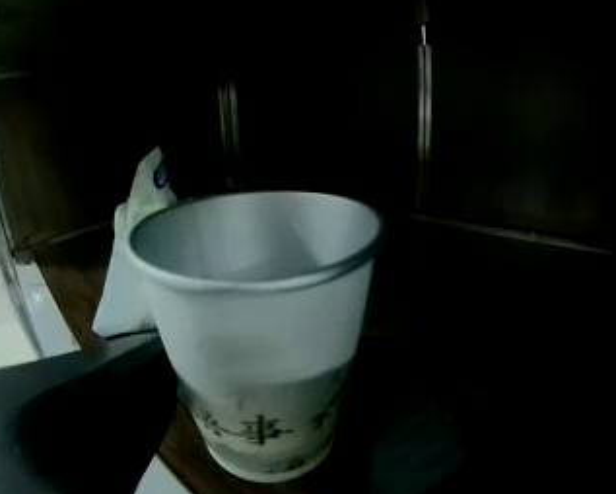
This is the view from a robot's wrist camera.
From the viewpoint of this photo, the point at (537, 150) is 26 centimeters away.
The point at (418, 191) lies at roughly 35 centimeters from the camera.
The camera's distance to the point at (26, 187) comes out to 26 centimeters.
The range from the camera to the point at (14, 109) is 22 centimeters.
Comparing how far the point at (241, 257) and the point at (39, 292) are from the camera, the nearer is the point at (241, 257).
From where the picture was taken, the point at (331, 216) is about 9 centimeters away.
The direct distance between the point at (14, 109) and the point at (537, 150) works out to 59 centimeters.
